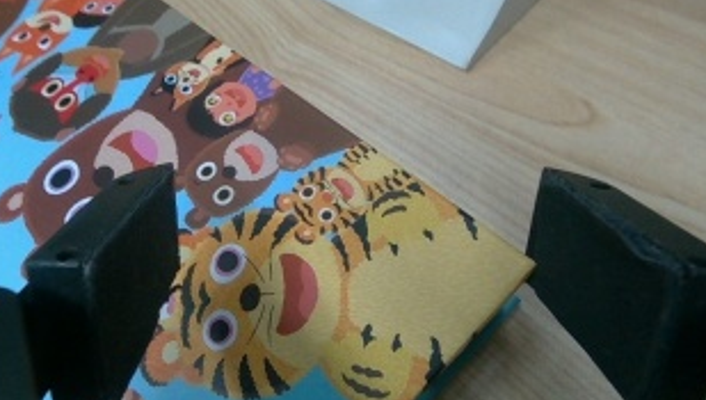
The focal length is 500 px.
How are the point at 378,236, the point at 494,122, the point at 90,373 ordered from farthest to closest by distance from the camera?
the point at 494,122 > the point at 378,236 > the point at 90,373

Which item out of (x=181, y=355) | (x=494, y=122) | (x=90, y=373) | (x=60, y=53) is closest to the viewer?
(x=90, y=373)

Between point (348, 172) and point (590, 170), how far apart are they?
62 mm

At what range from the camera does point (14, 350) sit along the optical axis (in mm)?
52

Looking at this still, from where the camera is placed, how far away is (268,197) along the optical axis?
0.128 metres

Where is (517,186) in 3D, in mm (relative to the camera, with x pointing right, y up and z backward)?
(42, 4, -133)

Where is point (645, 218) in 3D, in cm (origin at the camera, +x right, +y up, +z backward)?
(4.3, -0.3, -7.9)

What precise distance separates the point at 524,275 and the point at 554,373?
1.18 inches

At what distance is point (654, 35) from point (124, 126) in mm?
161

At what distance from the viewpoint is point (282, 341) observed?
10.9 cm

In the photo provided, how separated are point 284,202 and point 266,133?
0.93 inches

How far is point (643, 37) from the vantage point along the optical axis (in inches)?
5.99

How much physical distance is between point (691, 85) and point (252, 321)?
0.432 feet

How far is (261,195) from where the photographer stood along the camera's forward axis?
0.128m

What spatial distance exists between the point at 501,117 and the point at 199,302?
0.096 meters

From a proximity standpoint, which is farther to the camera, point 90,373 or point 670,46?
point 670,46

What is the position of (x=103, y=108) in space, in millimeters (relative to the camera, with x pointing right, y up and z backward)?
(-80, 29, -150)

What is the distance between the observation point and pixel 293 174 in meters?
0.130

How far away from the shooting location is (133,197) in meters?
0.079

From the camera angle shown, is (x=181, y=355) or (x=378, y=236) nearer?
(x=181, y=355)

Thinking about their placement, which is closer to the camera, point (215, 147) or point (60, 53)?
point (215, 147)

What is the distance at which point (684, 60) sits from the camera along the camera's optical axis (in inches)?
5.76

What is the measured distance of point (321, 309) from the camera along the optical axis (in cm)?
11.1
